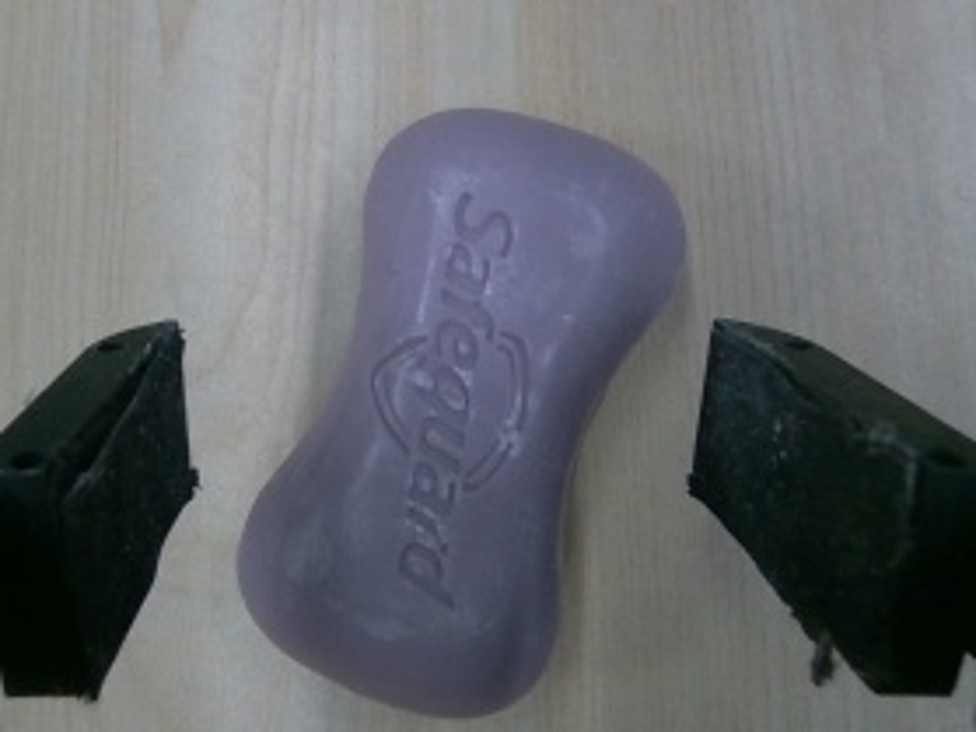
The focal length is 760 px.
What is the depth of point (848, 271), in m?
0.134
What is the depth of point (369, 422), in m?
0.110
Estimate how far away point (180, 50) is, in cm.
15.7
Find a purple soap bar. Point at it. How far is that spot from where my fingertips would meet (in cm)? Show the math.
Where the fingertips would meet: pixel (446, 362), depth ≈ 11.4 cm
Purple soap bar: pixel (400, 555), depth ≈ 10.7 cm
Ahead = object depth - fingertip depth = 10.7 - 11.4 = -0.7 cm
Right of the fingertips ≈ -0.7 cm
Down from the fingertips ≈ 2.7 cm
Total distance = √(ahead² + right² + down²) = √((-0.7)² + (-0.7)² + 2.7²) = 2.9 cm
